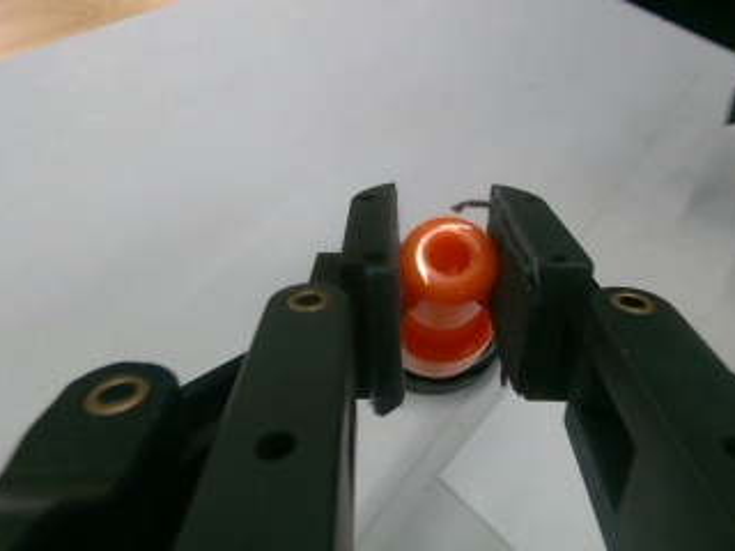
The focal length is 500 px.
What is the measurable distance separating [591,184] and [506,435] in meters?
0.165

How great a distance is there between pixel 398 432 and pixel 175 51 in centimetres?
25.5

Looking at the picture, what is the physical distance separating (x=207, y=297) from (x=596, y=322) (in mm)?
169

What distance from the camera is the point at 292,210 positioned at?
242mm

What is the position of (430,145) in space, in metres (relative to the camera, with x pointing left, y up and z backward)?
(-0.036, 0.074, -0.281)

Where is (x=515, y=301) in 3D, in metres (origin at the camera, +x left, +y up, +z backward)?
(-0.027, -0.005, -0.089)

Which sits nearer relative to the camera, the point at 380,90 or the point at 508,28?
the point at 380,90

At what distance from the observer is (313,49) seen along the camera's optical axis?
322mm

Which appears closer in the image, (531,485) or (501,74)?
(531,485)

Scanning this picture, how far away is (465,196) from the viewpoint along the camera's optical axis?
0.261m

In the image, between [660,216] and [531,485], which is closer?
[531,485]

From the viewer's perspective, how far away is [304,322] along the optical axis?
7.3 centimetres

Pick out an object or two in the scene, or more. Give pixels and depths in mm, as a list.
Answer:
- orange-red stamp (446, 276): 99 mm

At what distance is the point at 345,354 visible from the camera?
0.218ft

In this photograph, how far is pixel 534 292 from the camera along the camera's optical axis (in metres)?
0.081

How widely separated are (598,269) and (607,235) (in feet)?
0.088

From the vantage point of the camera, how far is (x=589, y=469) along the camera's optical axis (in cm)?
7.4

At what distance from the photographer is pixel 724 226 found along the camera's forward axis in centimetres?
27.2
